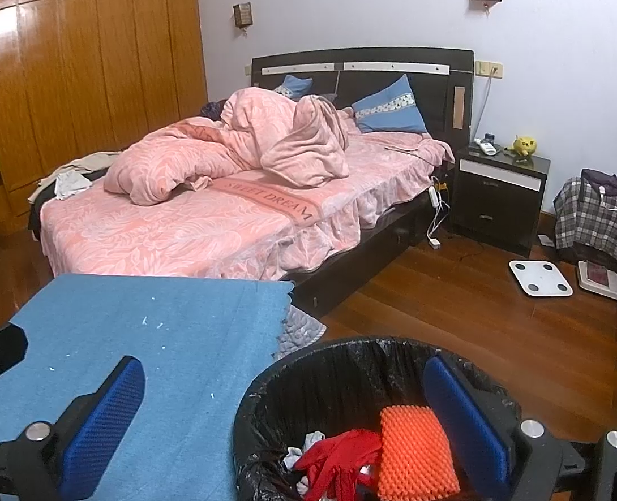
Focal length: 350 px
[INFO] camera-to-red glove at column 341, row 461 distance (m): 0.39
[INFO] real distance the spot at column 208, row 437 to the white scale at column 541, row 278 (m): 1.66
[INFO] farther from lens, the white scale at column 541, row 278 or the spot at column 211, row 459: white scale at column 541, row 278
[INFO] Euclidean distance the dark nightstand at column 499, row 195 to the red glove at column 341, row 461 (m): 1.63
